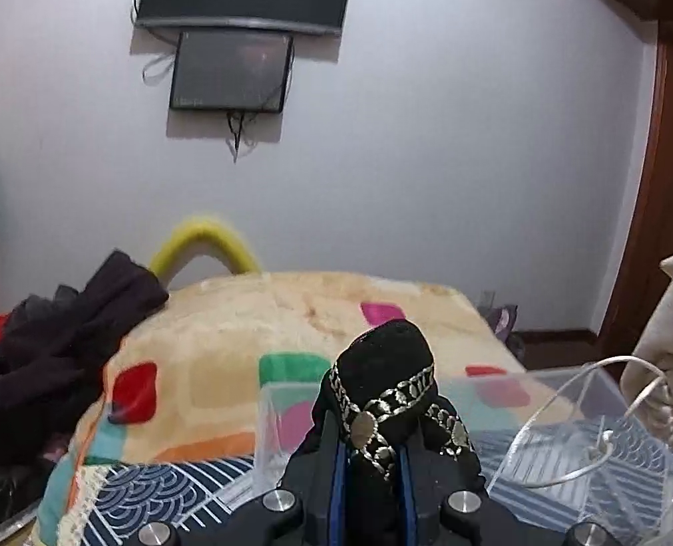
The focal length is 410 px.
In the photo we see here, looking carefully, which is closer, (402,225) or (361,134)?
(361,134)

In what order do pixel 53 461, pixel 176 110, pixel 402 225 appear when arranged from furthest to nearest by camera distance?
pixel 402 225
pixel 176 110
pixel 53 461

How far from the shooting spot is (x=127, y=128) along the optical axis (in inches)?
49.94

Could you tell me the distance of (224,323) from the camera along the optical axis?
601 mm

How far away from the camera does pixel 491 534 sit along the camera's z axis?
0.060m

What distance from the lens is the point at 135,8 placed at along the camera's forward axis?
3.660 feet

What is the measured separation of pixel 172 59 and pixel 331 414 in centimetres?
149.6

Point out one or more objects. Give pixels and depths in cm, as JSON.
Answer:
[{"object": "fleecy beige blanket", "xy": [307, 316], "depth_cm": 70.5}, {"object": "navy cotton bedcover", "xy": [161, 496], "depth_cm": 23.2}, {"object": "soft black fabric pouch", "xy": [384, 386], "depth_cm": 10.6}]

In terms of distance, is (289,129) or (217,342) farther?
(289,129)

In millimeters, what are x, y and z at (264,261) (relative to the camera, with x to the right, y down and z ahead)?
(-276, -49, 1560)

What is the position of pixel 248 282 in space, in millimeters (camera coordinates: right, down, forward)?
(-175, 18, 802)

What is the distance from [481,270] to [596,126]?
3.266 feet

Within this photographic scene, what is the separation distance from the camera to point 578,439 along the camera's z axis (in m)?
0.271

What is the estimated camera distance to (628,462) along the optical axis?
248mm

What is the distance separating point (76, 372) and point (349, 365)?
0.641m

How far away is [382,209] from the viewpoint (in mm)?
1596

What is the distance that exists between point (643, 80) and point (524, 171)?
1065 millimetres

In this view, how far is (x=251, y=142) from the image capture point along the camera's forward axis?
4.596 feet
